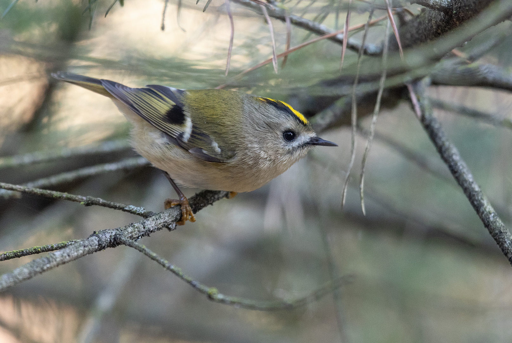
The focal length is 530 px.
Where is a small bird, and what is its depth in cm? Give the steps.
Position in the image: (209, 135)
Edge pixels: (51, 74), (336, 145)
Apparent size = √((336 − 51)² + (145 − 74)²) = 294 px
Physical size ≈ 10.2 cm
Distance from the camera = focal length × physical size ÷ apparent size = 530 × 10.2 ÷ 294 = 18.4 cm
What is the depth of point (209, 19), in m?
0.198
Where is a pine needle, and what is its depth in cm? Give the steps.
Position in the image: (355, 107)
Edge pixels: (341, 207), (372, 6)
Apparent size = √((372 − 341)² + (207 − 6)²) = 203 px
Physical size ≈ 5.4 cm
Distance from the camera = focal length × physical size ÷ apparent size = 530 × 5.4 ÷ 203 = 14.1 cm
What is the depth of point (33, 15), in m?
0.185
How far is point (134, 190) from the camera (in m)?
0.231
